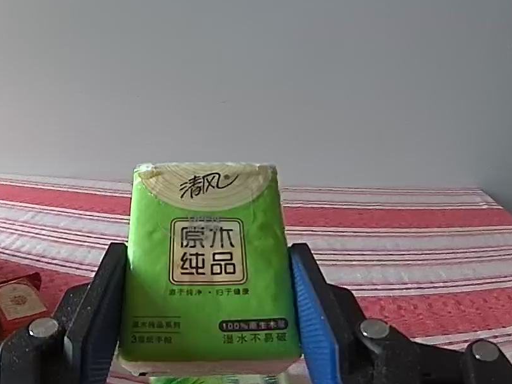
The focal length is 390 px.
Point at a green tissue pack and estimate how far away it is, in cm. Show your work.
Pixel: (207, 288)
Edge pixels: (128, 269), (289, 269)
Size in pixels = 289 − 128 = 161 px
Physical size ≈ 4.6 cm
Depth = focal length × physical size / size in pixels = 390 × 4.6 / 161 = 11.1 cm
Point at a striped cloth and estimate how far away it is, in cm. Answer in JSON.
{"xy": [440, 262], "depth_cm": 27.4}
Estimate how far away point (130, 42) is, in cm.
43.8
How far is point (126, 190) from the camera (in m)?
0.45
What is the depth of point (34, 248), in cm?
31.7
